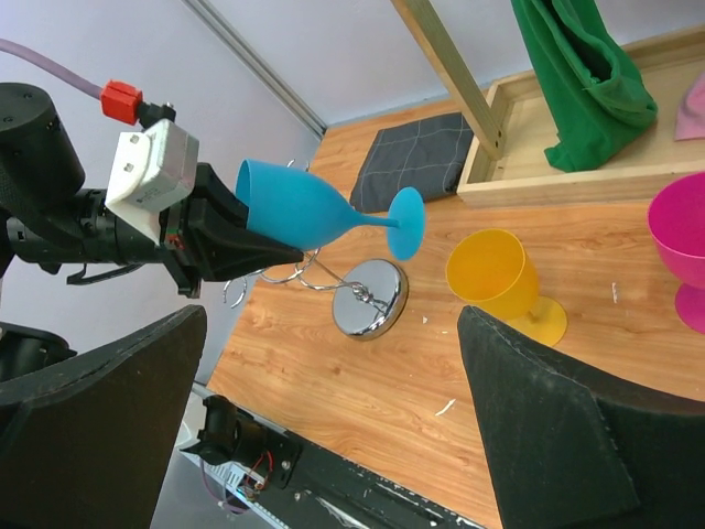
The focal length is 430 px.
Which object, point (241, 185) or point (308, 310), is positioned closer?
point (241, 185)

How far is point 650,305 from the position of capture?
1.542 ft

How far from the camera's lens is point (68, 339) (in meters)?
0.79

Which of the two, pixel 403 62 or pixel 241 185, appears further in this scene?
pixel 403 62

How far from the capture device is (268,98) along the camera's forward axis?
1.08m

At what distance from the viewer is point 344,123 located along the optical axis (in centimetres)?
112.6

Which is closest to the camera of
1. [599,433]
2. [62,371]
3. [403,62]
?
[599,433]

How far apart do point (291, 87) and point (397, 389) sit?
811mm

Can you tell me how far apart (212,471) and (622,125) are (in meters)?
0.84

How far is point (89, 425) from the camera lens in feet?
0.27

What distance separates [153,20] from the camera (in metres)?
0.87

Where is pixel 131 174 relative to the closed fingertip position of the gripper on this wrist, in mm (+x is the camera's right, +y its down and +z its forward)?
(-111, -67, 81)

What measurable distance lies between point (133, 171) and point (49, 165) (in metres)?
0.08

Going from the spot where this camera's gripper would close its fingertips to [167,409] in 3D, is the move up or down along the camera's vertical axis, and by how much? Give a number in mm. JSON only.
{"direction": "down", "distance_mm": 22}

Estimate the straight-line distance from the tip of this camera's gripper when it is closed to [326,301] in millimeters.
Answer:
662

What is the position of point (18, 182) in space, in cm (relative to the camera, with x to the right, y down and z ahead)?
(-20.1, -4.8, 25.7)

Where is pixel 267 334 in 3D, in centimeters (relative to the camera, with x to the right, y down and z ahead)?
(-16.7, 14.8, 87.2)

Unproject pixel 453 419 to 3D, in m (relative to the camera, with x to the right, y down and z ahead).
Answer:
(0.133, 0.201, 0.546)

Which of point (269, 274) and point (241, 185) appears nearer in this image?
point (241, 185)

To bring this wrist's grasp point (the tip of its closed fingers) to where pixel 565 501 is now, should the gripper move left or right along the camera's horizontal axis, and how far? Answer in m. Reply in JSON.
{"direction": "right", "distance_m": 0.047}

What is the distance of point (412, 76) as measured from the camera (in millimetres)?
909

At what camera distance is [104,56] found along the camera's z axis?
2.655ft

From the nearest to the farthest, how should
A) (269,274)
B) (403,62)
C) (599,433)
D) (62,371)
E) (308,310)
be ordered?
1. (599,433)
2. (62,371)
3. (308,310)
4. (403,62)
5. (269,274)

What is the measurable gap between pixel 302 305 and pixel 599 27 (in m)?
0.63

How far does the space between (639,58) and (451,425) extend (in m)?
0.57

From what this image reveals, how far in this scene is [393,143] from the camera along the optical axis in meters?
0.86

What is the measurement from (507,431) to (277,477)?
651 millimetres
